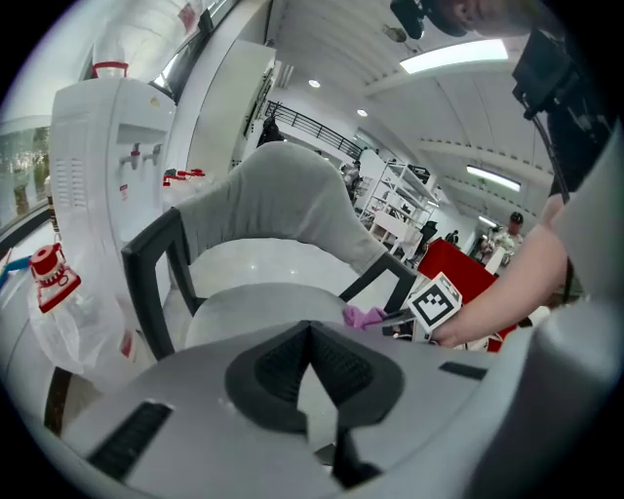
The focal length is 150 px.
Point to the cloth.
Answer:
(363,315)

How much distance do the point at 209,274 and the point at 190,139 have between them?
1.216 metres

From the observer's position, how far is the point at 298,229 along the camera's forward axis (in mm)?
453

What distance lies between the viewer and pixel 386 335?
0.816 ft

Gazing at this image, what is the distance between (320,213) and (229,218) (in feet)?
0.846

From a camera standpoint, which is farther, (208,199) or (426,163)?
(426,163)

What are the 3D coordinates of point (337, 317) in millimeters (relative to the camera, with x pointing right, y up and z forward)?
(75, -182, 379)

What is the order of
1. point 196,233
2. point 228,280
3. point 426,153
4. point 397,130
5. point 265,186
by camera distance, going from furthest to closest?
1. point 426,153
2. point 397,130
3. point 228,280
4. point 265,186
5. point 196,233

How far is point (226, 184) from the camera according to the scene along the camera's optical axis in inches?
10.54

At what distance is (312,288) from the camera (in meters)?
0.456

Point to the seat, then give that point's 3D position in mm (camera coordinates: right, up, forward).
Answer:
[264,307], at (-105, -131, 320)

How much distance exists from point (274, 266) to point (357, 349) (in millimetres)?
1192

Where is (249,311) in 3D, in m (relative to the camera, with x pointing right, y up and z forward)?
(-0.132, -0.130, 0.291)

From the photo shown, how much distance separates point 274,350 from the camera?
0.068 metres

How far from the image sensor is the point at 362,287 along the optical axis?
454mm

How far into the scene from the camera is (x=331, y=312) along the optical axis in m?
0.387

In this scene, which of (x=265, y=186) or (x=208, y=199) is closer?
(x=208, y=199)

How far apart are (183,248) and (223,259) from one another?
93.4cm

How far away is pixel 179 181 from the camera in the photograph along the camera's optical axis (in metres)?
0.738
